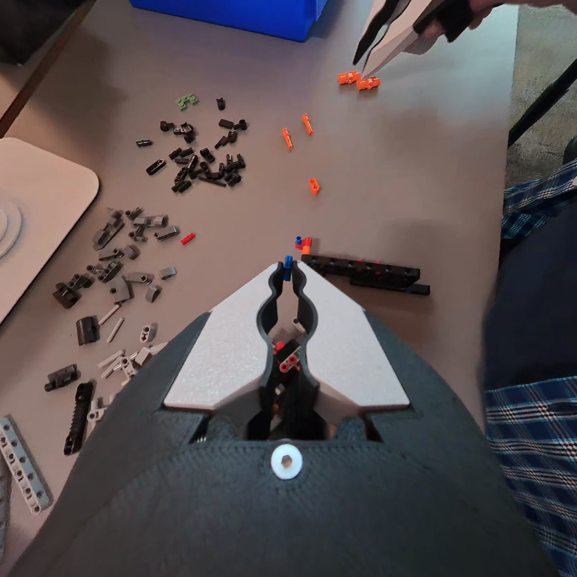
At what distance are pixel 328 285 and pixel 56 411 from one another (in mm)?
271

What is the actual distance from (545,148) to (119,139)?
1664mm

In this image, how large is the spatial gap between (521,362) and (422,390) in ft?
0.622

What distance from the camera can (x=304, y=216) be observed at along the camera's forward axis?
0.850ft

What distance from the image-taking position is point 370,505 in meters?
0.043

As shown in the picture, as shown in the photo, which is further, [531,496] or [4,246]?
[4,246]

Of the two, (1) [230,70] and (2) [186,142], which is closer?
(2) [186,142]

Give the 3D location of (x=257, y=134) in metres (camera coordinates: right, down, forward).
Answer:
(-0.036, -0.180, 0.290)

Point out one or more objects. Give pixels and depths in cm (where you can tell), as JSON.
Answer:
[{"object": "multicoloured lego build", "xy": [287, 358], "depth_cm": 18.9}, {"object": "black beam assembly", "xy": [364, 273], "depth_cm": 22.4}, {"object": "small blue pin", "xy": [287, 265]}]

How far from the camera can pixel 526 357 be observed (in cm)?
18.7

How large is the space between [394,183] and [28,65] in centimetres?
51.2

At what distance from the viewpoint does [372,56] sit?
26.7 cm

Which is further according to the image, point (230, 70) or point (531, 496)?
point (230, 70)

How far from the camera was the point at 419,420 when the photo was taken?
60 mm

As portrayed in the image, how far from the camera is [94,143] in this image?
0.298 m

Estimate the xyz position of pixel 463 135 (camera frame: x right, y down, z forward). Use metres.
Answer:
(0.194, -0.170, 0.275)

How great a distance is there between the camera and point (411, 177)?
0.265 metres

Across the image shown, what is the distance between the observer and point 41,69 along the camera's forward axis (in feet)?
1.105
